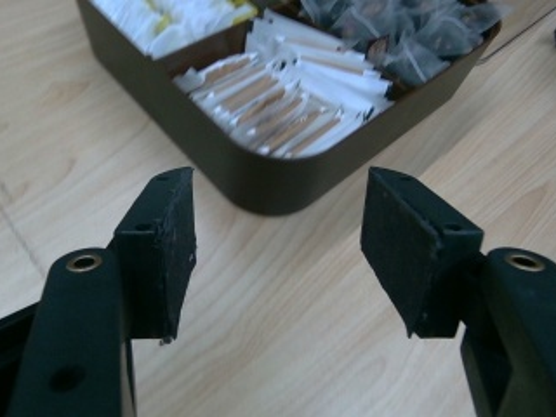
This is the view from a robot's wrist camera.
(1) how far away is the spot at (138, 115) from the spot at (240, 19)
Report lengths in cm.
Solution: 11.3cm
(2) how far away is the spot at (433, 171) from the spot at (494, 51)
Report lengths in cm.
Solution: 18.3cm
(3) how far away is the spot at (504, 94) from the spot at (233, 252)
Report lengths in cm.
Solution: 28.9cm
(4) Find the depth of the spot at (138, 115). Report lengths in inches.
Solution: 11.0in
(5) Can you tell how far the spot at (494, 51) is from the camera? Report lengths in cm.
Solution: 38.2cm
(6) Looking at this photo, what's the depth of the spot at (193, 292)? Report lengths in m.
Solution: 0.217m
